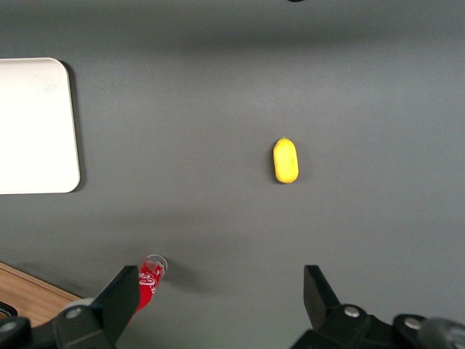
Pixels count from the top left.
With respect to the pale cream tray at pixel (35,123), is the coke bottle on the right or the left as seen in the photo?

right

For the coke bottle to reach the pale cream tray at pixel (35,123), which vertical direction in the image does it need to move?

up

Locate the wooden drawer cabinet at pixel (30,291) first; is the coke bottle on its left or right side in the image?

right

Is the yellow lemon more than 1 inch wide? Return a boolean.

true

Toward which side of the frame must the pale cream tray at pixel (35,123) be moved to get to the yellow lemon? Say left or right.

right

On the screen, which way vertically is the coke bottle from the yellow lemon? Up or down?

down

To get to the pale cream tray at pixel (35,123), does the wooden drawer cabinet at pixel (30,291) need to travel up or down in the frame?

up

